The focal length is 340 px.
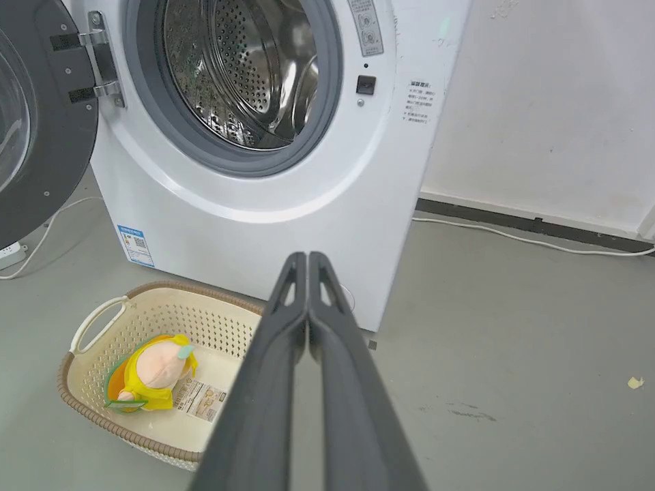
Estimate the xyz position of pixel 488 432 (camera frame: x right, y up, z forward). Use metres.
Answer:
(0.272, -0.316, 0.583)

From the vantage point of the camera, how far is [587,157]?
0.883m

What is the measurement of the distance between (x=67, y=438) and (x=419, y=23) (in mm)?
767

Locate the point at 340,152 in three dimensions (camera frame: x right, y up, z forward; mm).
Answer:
(18, 136, 487)

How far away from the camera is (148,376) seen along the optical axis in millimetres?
459

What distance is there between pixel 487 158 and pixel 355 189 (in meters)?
0.623

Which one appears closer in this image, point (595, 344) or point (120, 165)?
point (120, 165)

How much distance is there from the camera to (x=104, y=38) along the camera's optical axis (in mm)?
467

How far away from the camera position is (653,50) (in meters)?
0.718

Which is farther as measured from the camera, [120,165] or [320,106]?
[120,165]

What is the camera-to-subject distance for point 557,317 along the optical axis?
2.599 ft

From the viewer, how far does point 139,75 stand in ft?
1.626

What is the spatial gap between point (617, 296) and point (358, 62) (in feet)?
2.890

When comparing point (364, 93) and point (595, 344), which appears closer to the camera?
point (364, 93)

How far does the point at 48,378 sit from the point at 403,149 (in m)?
0.728

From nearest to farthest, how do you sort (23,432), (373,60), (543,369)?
(373,60), (23,432), (543,369)

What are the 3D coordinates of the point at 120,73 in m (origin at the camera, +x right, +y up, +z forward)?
(-0.331, 0.276, 0.500)

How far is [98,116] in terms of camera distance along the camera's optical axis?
506 millimetres

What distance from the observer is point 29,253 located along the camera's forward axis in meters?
0.816

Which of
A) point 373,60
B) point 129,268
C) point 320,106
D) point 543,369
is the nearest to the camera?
point 373,60

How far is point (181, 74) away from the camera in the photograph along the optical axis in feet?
1.908

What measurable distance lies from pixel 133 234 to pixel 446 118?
83.4cm

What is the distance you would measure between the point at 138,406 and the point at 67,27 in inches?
21.83
